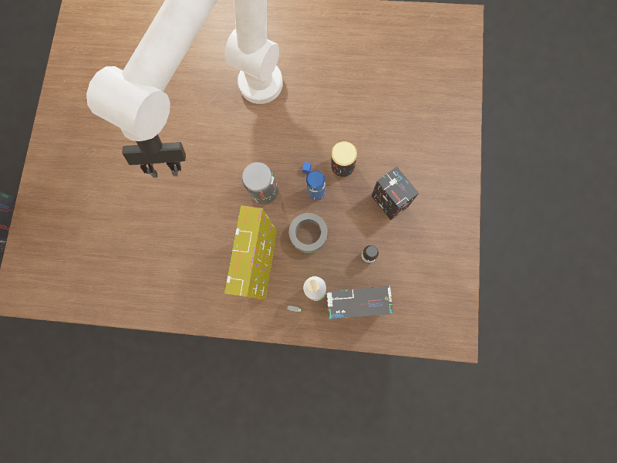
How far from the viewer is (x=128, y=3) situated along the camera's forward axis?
1443 mm

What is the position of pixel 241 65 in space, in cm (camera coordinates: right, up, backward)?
(-19.4, 47.5, -118.4)

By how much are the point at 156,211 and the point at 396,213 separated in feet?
2.416

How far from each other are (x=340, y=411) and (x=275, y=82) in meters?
1.348

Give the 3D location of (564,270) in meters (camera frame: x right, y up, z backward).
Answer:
(1.139, -0.173, -1.831)

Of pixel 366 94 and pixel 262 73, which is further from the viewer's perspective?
pixel 366 94

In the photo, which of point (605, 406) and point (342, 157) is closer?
point (342, 157)

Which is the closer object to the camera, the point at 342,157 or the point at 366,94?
the point at 342,157

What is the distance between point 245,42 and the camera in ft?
3.660

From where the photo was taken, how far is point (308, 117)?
1332mm

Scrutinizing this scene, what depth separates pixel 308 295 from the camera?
107.3 cm

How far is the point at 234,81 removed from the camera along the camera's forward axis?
53.85 inches

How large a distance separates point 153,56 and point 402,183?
2.203 feet

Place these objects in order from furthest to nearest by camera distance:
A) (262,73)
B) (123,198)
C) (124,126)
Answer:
(123,198), (262,73), (124,126)

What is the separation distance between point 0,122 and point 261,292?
187.3 cm

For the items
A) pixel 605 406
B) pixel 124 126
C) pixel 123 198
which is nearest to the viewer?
pixel 124 126

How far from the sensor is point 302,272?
1.238 m

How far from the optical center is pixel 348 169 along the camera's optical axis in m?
1.221

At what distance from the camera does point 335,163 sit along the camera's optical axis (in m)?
1.196

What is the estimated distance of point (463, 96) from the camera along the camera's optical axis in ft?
4.333

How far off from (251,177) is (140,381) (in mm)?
1210

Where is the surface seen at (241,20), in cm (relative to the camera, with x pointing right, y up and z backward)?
(-17.4, 54.3, -106.0)

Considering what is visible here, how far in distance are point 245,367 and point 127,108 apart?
1.315 m
